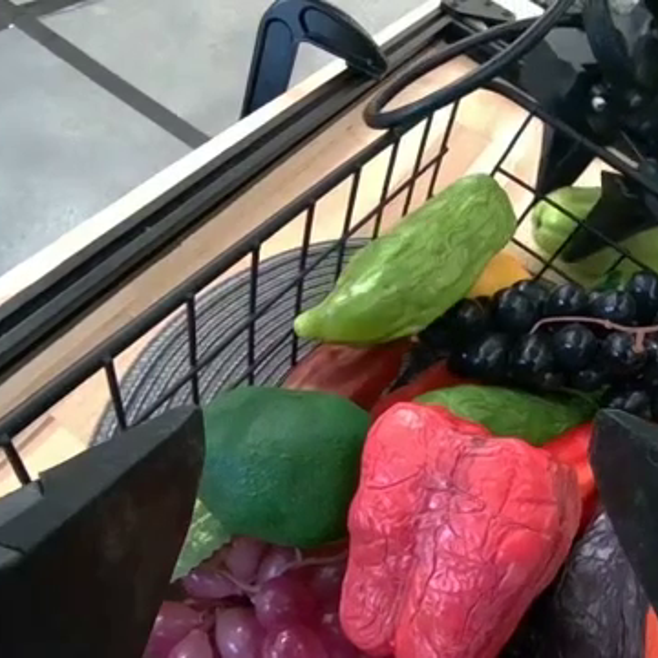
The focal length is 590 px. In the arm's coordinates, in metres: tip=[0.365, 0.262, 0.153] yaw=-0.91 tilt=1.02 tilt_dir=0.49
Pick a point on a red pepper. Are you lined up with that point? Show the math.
Red pepper: at (350, 371)
Spot straight below the gripper: (302, 581)
Gap right in the picture ≈ 0.017 m
Gap up in the picture ≈ 0.087 m
Picture right, in the arm's axes = (cos(yaw), sin(yaw)) = (cos(-0.91), sin(-0.91)) = (0.614, -0.790)
Picture up, in the arm's axes = (-sin(yaw), cos(yaw)) = (0.790, 0.614)
Move = gap right × picture right + gap up × picture up = 0.017 × (0.614, -0.790) + 0.087 × (0.790, 0.614) = (0.079, 0.040) m
New position = tip + move = (0.365, 0.262) + (0.079, 0.040) = (0.444, 0.302) m
Distance to move = √(0.079² + 0.040²) = 0.089 m
Lined up (within 0.02 m)? 0.089 ≥ 0.02, so no
